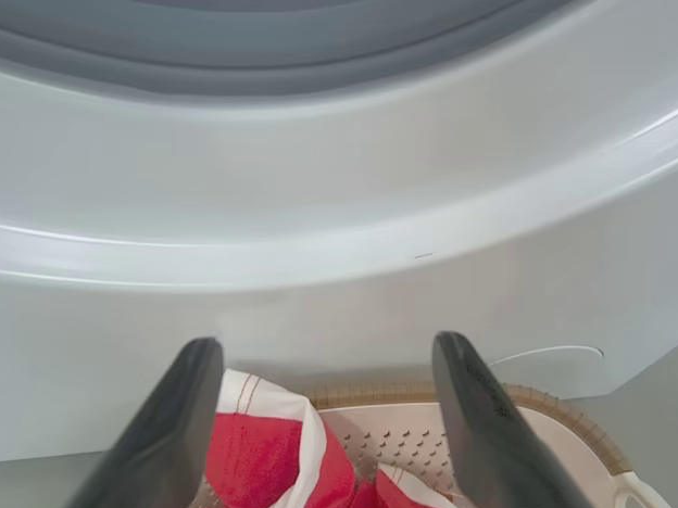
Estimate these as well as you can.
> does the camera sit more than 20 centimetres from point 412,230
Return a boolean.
True
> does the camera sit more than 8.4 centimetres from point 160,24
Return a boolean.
True
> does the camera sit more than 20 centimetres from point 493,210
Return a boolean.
True
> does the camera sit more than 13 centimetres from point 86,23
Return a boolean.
True
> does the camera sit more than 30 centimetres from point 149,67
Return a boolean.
False
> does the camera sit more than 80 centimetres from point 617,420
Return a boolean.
False
